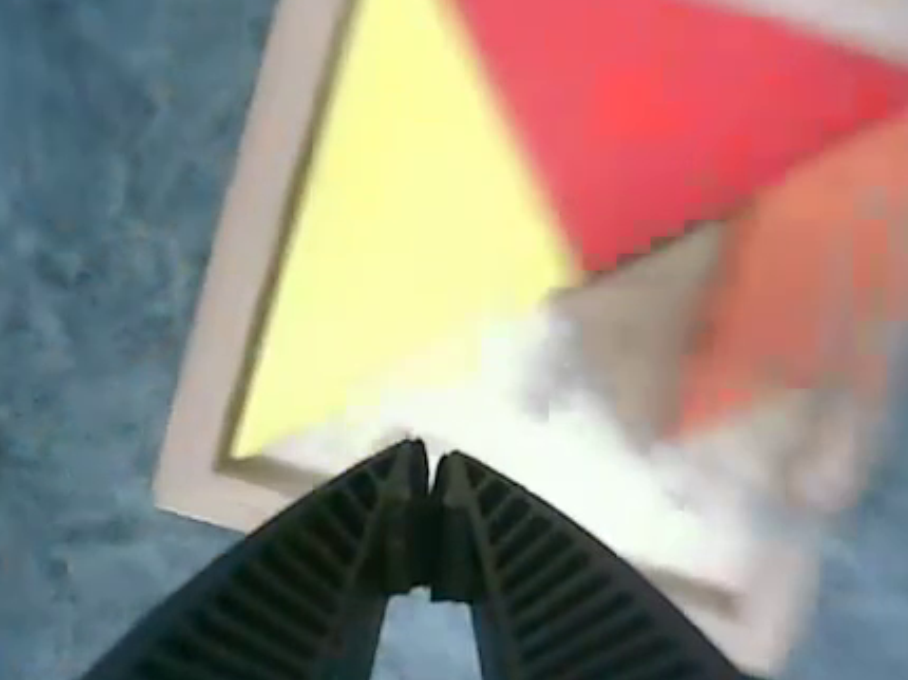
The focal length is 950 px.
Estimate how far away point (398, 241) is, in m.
0.16
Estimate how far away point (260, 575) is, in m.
0.10
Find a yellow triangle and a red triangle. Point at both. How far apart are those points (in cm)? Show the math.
Yellow triangle: at (427, 235), depth ≈ 16.1 cm
Red triangle: at (661, 104), depth ≈ 15.6 cm
Gap in the image plane ≈ 4.4 cm
Depth gap = 16.1 − 15.6 = 0.5 cm
Total distance = √(gap in the image plane² + depth gap²) = √(4.4² + 0.5²) = 4.4 cm
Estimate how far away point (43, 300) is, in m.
0.17
